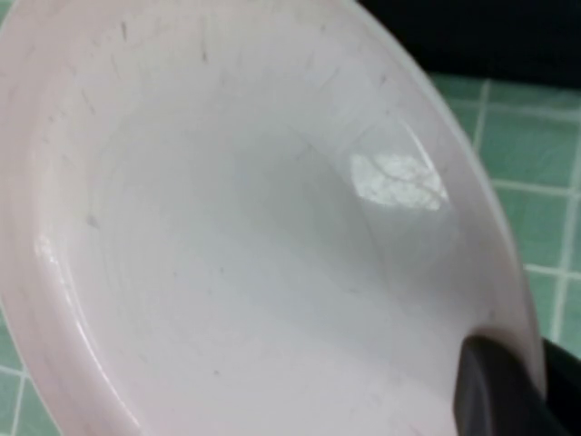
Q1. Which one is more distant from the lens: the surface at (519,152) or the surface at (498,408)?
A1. Of the pair the surface at (519,152) and the surface at (498,408), the one farther out is the surface at (519,152).

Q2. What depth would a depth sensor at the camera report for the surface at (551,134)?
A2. Looking through the camera, the surface at (551,134) is about 29.3 cm away.

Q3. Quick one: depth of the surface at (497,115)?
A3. The surface at (497,115) is at a depth of 30.0 cm.

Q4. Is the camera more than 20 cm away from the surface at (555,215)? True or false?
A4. true

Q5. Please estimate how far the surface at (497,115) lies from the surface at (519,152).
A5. The distance of the surface at (497,115) from the surface at (519,152) is about 2.3 cm.

